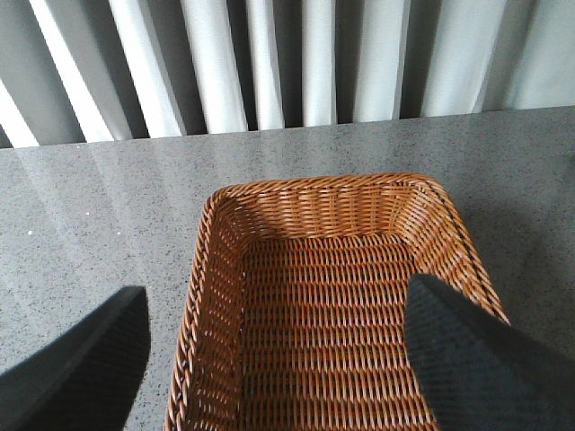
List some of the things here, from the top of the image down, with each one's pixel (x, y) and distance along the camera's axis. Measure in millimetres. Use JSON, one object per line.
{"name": "white striped curtain", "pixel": [71, 71], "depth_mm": 589}
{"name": "brown wicker basket", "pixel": [294, 313], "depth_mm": 405}

